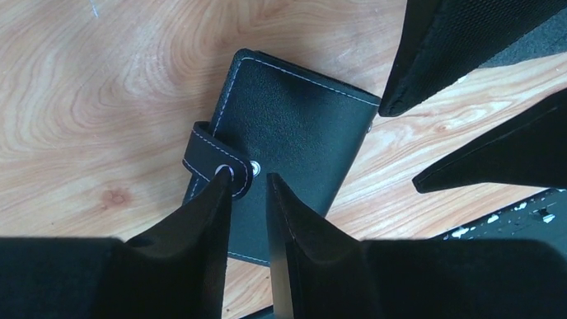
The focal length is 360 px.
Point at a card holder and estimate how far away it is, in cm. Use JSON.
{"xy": [288, 126], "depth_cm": 16.8}
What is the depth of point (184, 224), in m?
0.09
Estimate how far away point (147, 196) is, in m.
0.20
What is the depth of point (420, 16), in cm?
8.0
